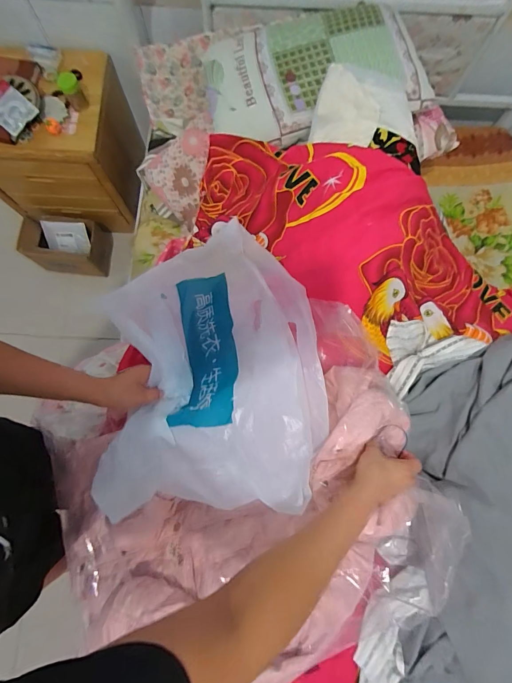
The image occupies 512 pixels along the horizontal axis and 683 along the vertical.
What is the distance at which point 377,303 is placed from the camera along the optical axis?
0.66 metres

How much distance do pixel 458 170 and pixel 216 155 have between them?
0.83 metres

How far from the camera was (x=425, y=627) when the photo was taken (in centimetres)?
55.3

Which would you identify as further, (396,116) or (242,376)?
(396,116)

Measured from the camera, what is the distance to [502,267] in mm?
1087

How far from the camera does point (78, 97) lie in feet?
3.38

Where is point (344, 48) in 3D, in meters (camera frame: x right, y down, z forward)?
(0.194, -0.642, 0.751)

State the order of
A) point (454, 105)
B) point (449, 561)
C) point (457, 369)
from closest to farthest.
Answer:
point (449, 561) < point (457, 369) < point (454, 105)

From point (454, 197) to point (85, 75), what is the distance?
1256mm

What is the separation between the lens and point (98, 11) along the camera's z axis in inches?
40.11

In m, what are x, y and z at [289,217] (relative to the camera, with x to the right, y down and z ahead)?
(0.073, -0.272, 0.753)

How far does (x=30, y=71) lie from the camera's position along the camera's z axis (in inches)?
41.34

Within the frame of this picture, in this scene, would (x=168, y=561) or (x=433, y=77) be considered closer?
(x=168, y=561)

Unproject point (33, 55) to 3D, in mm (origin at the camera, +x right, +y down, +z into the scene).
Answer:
(-700, -897, 1077)

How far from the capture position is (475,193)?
111.6cm

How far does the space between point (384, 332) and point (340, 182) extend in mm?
307

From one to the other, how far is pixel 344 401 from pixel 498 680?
47.0 centimetres

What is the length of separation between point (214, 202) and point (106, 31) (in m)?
0.74

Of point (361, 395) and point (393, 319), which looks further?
point (393, 319)

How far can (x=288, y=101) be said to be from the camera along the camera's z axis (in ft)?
2.48

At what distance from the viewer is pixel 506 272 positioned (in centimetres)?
108.6

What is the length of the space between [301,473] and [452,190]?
1.08m

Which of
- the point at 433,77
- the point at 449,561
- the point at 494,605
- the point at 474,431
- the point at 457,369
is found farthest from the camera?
the point at 433,77
